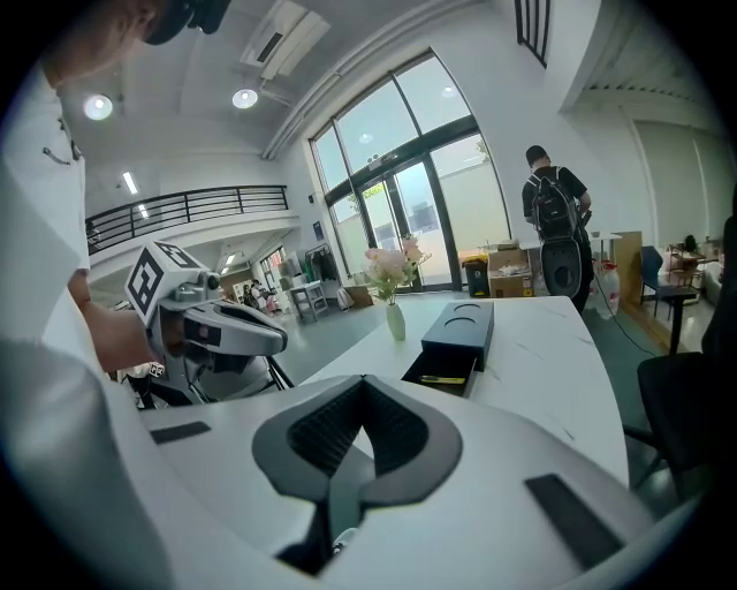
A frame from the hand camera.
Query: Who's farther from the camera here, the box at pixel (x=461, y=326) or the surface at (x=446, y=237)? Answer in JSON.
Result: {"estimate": "surface at (x=446, y=237)"}
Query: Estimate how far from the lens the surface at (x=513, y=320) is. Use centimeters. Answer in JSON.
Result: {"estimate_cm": 45.0}
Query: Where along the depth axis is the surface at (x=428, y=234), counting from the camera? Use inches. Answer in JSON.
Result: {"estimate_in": 117.9}
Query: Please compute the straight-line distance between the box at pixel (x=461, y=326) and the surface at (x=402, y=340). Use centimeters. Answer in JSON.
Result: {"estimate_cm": 21.2}
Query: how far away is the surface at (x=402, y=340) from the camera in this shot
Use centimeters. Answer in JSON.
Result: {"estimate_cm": 56.6}
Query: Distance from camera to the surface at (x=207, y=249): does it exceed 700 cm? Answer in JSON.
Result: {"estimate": false}
